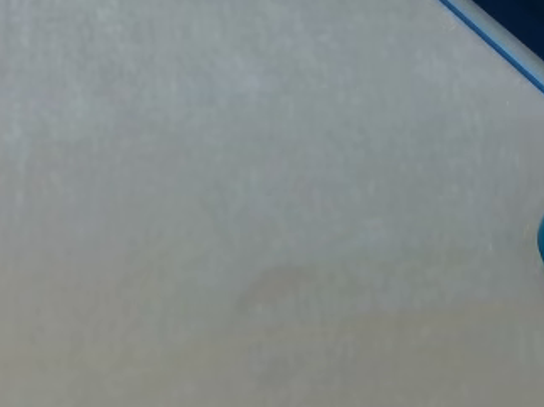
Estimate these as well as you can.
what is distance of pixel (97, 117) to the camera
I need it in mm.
About 462 mm.
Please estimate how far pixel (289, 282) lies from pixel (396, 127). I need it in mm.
About 89 mm.
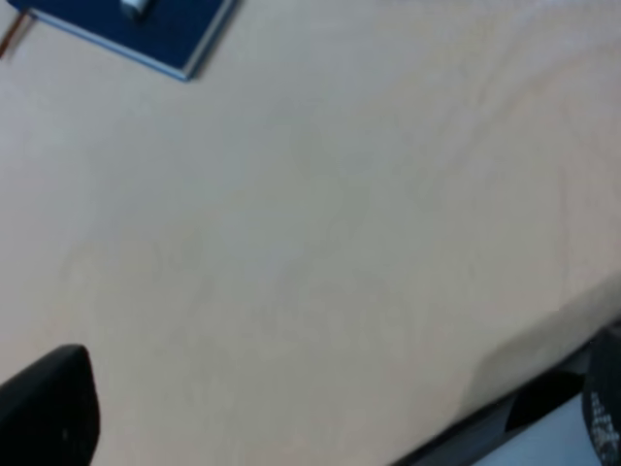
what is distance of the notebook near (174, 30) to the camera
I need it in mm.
About 439 mm.
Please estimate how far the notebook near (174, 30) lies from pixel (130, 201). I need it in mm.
About 132 mm.
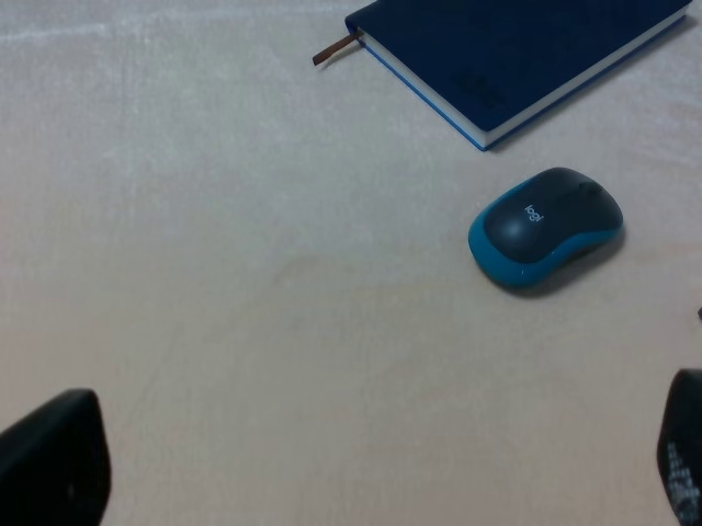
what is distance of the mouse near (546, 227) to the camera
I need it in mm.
About 379 mm.
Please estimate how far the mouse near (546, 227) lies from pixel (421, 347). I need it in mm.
About 98 mm.
